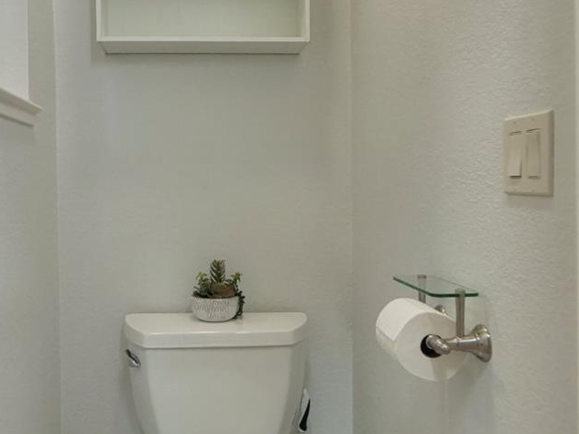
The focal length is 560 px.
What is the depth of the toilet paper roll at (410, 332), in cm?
95.7
